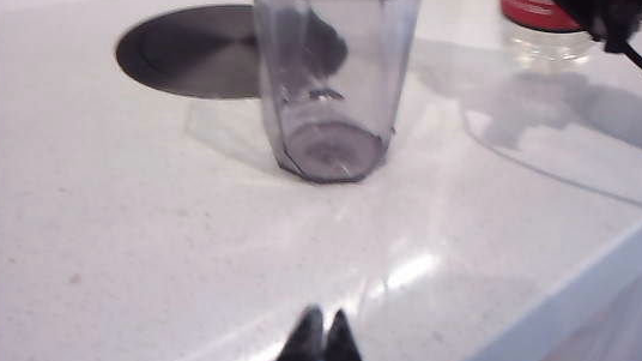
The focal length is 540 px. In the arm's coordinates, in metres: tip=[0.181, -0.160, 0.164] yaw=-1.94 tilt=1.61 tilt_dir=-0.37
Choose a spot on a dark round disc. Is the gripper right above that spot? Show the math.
Dark round disc: pixel (197, 50)
Going straight down, the gripper lands: below the picture
Gap right in the picture ≈ -0.125 m
Gap up in the picture ≈ 0.310 m
Picture right, in the arm's axes = (cos(yaw), sin(yaw)) = (cos(-1.94), sin(-1.94)) = (-0.361, -0.933)
Picture up, in the arm's axes = (-sin(yaw), cos(yaw)) = (0.933, -0.361)
Move = gap right · picture right + gap up · picture up = -0.125 · (-0.361, -0.933) + 0.310 · (0.933, -0.361) = (0.334, 0.005) m
Target = tip + move = (0.181, -0.160) + (0.334, 0.005) = (0.515, -0.155) m
Distance to move = √(0.334² + 0.005²) = 0.334 m
Lined up (within 0.02 m)? 0.334 ≥ 0.02, so no
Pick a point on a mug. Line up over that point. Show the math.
Mug: pixel (333, 64)
Going straight down, the gripper lands: below the picture
Gap right in the picture ≈ -0.012 m
Gap up in the picture ≈ 0.165 m
Picture right, in the arm's axes = (cos(yaw), sin(yaw)) = (cos(-1.94), sin(-1.94)) = (-0.361, -0.933)
Picture up, in the arm's axes = (-sin(yaw), cos(yaw)) = (0.933, -0.361)
Move = gap right · picture right + gap up · picture up = -0.012 · (-0.361, -0.933) + 0.165 · (0.933, -0.361) = (0.158, -0.048) m
Target = tip + move = (0.181, -0.160) + (0.158, -0.048) = (0.339, -0.208) m
Distance to move = √(0.158² + (-0.048)²) = 0.165 m
Lined up to begin with (within 0.02 m)? 0.165 ≥ 0.02, so no
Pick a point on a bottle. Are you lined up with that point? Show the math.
Bottle: pixel (543, 4)
Going straight down, the gripper lands: below the picture
Gap right in the picture ≈ 0.112 m
Gap up in the picture ≈ 0.272 m
Picture right, in the arm's axes = (cos(yaw), sin(yaw)) = (cos(-1.94), sin(-1.94)) = (-0.361, -0.933)
Picture up, in the arm's axes = (-sin(yaw), cos(yaw)) = (0.933, -0.361)
Move = gap right · picture right + gap up · picture up = 0.112 · (-0.361, -0.933) + 0.272 · (0.933, -0.361) = (0.213, -0.203) m
Target = tip + move = (0.181, -0.160) + (0.213, -0.203) = (0.394, -0.363) m
Distance to move = √(0.213² + (-0.203)²) = 0.294 m
Lined up (within 0.02 m)? 0.294 ≥ 0.02, so no
